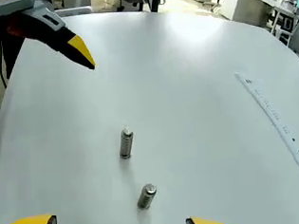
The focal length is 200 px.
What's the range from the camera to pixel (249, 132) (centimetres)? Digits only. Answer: 37.4
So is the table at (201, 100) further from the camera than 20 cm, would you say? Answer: yes
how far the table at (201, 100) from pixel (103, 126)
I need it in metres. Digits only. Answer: 0.211
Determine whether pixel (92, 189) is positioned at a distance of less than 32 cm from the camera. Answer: yes
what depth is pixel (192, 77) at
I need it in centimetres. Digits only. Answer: 46.8
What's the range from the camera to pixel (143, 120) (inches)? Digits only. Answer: 13.8
